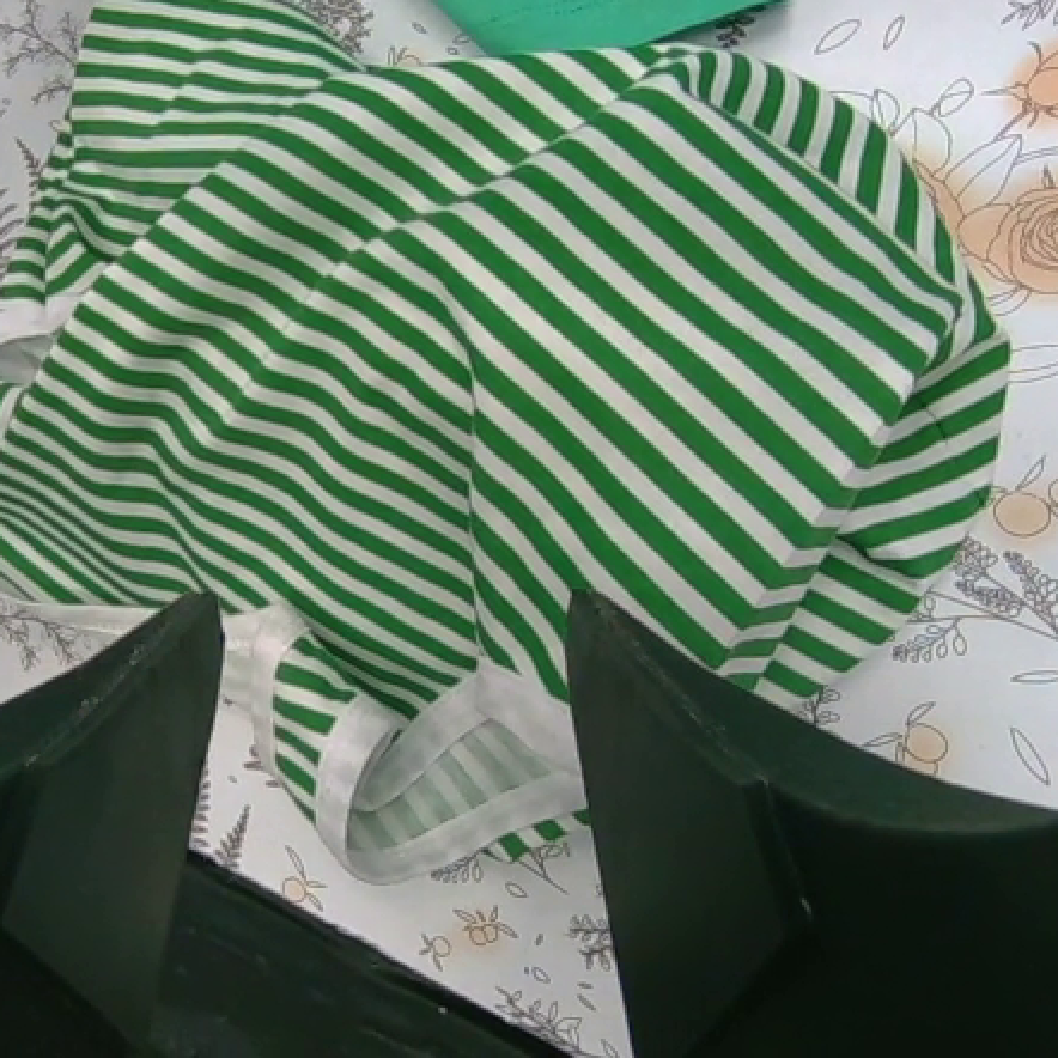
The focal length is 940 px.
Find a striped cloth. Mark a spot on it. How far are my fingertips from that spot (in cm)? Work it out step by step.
Where the fingertips would meet: pixel (391, 615), depth ≈ 14.9 cm
Striped cloth: pixel (391, 357), depth ≈ 23.0 cm
Forward = object depth - fingertip depth = 23.0 - 14.9 = 8.1 cm
Right of the fingertips ≈ -0.1 cm
Down from the fingertips ≈ -5.2 cm
Straight-line distance = √(forward² + right² + down²) = √(8.1² + (-0.1)² + (-5.2)²) = 9.6 cm
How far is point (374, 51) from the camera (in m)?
0.311
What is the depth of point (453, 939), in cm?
27.7
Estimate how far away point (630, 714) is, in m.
0.108
